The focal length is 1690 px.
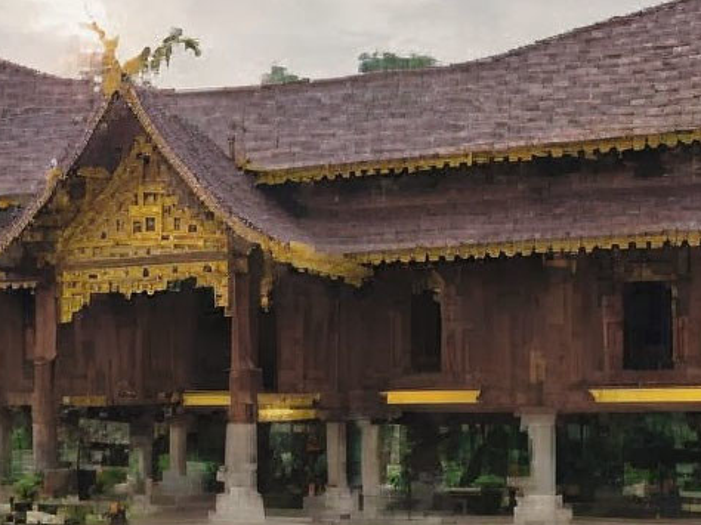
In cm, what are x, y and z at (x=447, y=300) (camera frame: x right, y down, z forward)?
(158, 63, 2761)

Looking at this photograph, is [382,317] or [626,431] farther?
[626,431]

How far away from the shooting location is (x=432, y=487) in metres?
32.3

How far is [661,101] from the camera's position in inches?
1062

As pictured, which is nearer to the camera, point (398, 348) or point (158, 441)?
point (398, 348)

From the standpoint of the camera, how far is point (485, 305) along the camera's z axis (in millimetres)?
27343

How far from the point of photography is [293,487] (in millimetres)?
32869

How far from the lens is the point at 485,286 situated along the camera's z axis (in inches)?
1076

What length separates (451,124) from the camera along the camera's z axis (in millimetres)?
29247

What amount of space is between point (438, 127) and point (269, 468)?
9537 mm

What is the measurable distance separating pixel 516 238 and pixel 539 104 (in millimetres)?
3544

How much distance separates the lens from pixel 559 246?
25505 millimetres

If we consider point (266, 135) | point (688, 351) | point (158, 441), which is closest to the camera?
point (688, 351)

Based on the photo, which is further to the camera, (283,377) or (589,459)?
(589,459)

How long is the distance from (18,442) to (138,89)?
4037cm

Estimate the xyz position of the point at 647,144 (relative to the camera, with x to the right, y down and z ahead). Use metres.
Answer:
(4.63, -1.85, 26.27)

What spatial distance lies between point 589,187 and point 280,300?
5.48 meters

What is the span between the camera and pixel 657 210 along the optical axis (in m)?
25.7

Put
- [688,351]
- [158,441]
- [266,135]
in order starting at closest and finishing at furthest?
1. [688,351]
2. [266,135]
3. [158,441]

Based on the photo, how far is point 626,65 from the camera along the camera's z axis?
28.2 m

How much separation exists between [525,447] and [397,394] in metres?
11.4

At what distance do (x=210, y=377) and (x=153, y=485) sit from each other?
330cm

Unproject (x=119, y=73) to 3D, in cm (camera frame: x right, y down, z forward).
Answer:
(-367, -301, 2693)
